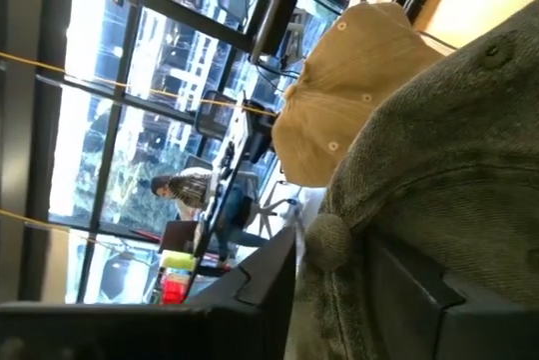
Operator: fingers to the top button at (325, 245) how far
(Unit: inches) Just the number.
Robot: 0.5
